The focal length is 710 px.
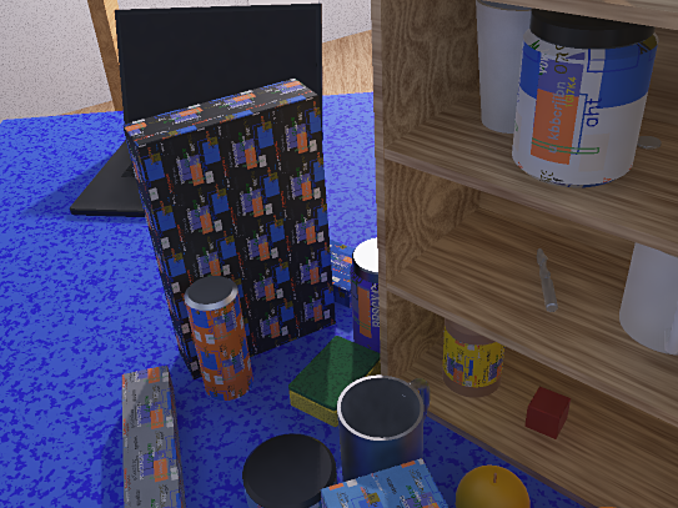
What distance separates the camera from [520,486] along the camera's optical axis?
598 mm

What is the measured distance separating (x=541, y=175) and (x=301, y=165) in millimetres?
264

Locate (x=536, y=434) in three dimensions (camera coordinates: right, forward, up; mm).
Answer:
(187, 690, -172)

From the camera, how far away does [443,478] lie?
0.665m

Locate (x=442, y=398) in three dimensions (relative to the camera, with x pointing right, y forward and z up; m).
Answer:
(0.105, 0.732, -0.147)

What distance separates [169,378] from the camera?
737 mm

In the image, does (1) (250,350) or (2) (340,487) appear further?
(1) (250,350)

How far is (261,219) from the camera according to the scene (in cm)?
71.7

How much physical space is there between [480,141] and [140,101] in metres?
0.823

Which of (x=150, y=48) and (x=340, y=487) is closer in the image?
(x=340, y=487)

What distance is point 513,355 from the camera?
0.778 metres

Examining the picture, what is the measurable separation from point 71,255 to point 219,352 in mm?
397

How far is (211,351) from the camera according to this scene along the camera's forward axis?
2.319 ft

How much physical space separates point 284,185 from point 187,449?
28.1cm

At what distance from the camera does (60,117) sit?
4.546 ft

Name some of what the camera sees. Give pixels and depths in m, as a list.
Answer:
- can (289,481): 0.628 m
- box (152,463): 0.645 m
- mug (381,418): 0.668 m
- sponge (331,377): 0.734 m

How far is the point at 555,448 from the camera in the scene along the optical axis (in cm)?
67.6
